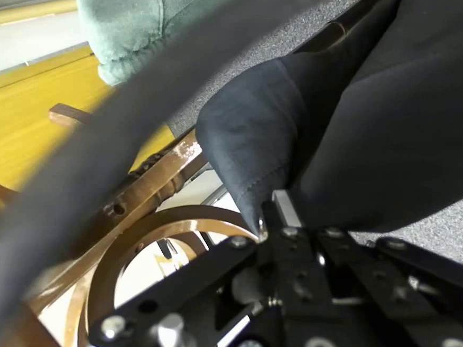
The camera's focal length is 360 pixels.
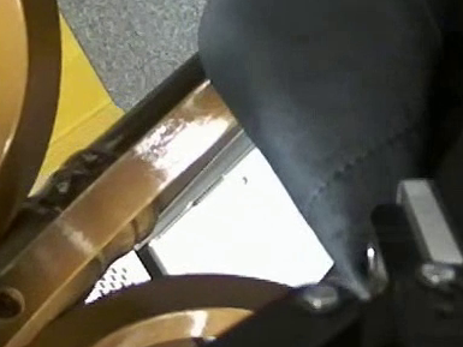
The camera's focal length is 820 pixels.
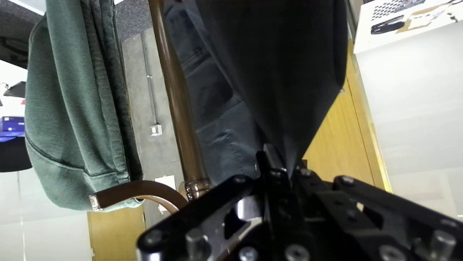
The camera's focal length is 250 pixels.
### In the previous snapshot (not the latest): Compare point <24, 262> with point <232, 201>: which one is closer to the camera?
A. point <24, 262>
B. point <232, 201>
A. point <24, 262>

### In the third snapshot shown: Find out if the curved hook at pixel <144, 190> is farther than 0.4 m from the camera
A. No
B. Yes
A. No

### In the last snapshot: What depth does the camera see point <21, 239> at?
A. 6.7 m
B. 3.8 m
B. 3.8 m

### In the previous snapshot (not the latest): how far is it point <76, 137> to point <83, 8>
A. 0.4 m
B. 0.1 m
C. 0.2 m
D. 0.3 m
A. 0.4 m

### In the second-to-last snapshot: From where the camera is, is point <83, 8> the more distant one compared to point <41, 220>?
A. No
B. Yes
B. Yes

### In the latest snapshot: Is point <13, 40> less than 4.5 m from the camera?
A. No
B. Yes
B. Yes

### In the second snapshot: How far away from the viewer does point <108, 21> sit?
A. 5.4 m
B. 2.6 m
B. 2.6 m

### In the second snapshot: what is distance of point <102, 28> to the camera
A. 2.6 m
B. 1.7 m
A. 2.6 m

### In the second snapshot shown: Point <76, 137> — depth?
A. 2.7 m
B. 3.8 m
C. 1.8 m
A. 2.7 m

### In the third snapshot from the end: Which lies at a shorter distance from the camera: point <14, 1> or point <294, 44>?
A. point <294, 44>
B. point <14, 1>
A. point <294, 44>

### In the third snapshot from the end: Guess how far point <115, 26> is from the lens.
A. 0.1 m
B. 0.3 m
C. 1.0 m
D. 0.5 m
B. 0.3 m

